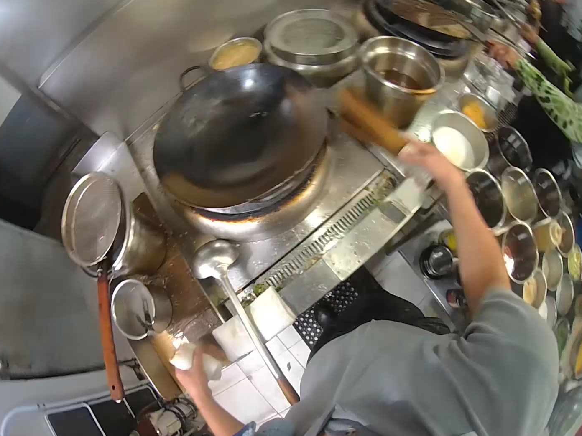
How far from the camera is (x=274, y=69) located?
0.601 metres

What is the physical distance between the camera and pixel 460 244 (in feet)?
1.231

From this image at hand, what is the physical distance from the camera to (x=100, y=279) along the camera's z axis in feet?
1.407

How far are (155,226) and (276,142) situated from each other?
0.428 m

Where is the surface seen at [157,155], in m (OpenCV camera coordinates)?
(-0.333, -0.157, 0.568)

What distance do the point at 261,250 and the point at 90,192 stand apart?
19.76 inches

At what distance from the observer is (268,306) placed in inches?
22.84

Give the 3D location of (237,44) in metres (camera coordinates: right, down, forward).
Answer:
(-0.184, -0.639, 0.773)

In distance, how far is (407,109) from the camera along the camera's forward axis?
0.628 metres

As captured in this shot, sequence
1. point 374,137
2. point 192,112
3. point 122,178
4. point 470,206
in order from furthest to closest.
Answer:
point 122,178 → point 192,112 → point 374,137 → point 470,206

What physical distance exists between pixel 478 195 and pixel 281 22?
83.4 centimetres

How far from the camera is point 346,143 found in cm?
74.1

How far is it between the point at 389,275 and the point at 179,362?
104.6 cm

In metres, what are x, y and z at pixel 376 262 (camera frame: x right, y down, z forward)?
(0.463, 0.237, 1.319)

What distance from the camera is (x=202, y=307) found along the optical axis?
61.1cm

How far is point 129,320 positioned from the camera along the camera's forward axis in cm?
56.5

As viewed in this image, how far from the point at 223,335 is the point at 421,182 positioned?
562 mm

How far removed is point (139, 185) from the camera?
2.428 feet

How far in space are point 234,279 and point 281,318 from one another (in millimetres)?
198

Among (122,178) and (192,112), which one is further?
(122,178)

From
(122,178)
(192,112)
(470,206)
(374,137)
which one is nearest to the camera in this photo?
(470,206)
